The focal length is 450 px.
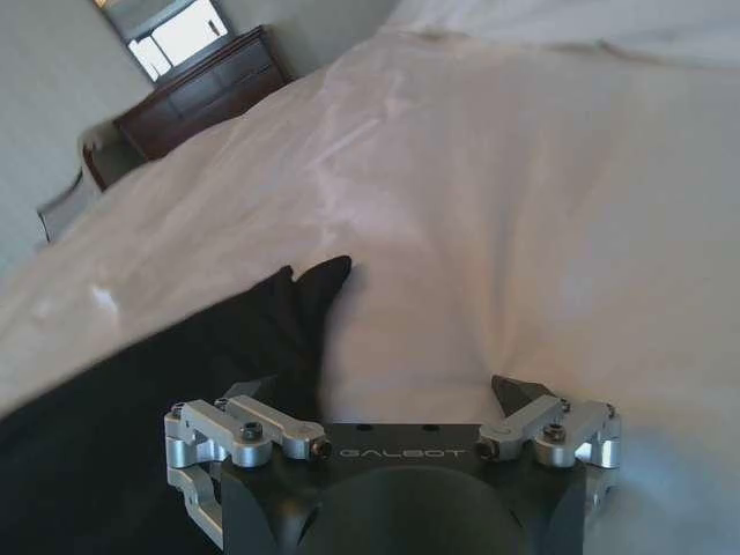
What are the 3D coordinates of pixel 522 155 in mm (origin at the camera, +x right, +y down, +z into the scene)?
(105, -84, 301)

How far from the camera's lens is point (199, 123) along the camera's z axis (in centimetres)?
294.2

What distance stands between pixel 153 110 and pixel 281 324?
3.126m

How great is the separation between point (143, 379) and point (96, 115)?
3703 millimetres

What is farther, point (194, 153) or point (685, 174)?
point (194, 153)

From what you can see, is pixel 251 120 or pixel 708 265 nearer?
pixel 708 265

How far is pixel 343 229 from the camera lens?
0.361 m

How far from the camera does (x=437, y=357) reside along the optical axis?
0.696 feet

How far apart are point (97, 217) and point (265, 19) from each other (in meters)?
2.461

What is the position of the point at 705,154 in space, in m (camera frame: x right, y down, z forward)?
(0.158, -0.059, 0.209)

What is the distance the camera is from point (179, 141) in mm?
2988

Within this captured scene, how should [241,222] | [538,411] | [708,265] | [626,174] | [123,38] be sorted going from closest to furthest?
[538,411]
[708,265]
[626,174]
[241,222]
[123,38]

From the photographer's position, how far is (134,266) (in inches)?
21.66

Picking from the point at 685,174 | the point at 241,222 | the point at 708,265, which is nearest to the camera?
the point at 708,265

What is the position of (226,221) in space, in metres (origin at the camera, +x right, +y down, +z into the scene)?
(-0.171, -0.074, 0.559)

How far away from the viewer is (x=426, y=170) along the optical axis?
0.351 meters

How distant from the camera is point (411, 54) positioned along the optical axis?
788mm

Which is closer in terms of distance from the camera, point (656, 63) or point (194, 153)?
point (656, 63)

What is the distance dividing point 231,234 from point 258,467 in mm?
408

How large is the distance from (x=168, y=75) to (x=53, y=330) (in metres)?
3.234

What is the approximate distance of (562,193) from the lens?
0.249 meters

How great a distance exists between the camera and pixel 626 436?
147 millimetres

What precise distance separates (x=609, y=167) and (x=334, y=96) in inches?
25.25
